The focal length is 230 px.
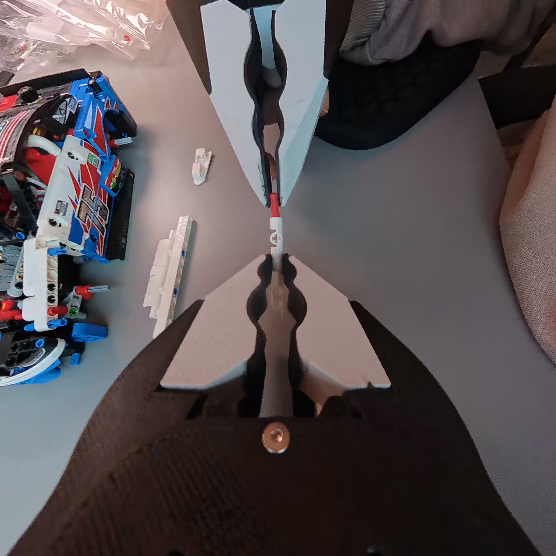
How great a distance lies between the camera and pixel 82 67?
322 millimetres

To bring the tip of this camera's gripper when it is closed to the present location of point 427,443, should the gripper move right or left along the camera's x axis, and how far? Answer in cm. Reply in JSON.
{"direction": "right", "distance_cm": 3.4}

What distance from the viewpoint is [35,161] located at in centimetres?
17.4

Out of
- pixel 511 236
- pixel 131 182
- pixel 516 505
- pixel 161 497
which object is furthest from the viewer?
pixel 131 182

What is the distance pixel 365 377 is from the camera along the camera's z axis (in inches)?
2.62

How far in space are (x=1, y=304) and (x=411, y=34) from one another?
1.215ft

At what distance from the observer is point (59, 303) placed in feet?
0.538

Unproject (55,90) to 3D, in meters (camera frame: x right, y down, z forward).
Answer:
(-0.207, -0.174, 0.217)

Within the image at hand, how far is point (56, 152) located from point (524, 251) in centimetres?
33.2

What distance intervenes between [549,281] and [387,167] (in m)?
0.130

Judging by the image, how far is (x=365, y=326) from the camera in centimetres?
8.4

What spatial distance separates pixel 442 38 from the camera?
19.1 centimetres

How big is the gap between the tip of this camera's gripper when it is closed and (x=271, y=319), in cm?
4.5

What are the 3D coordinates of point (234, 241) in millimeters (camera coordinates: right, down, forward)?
(-35, -29, 190)

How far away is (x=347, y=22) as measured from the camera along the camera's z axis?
0.365 feet

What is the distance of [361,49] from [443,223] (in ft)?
0.537

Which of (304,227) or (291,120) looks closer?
(291,120)

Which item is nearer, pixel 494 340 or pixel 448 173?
pixel 494 340

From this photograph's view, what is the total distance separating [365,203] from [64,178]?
23.1cm

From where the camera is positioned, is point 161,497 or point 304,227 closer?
point 161,497

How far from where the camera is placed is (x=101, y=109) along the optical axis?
207 millimetres

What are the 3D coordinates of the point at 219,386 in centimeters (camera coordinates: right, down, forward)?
(-1.6, 3.0, 6.4)

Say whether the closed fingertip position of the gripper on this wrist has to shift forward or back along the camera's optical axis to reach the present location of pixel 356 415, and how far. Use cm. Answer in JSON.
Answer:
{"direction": "back", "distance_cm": 9.3}

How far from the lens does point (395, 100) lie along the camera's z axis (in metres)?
0.196

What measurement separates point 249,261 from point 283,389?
0.094m

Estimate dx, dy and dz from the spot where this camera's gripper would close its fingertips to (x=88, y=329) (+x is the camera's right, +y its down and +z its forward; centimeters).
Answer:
(-12.8, 4.9, 0.4)

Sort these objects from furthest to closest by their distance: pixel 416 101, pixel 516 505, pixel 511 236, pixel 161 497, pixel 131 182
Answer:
pixel 131 182 → pixel 416 101 → pixel 511 236 → pixel 516 505 → pixel 161 497
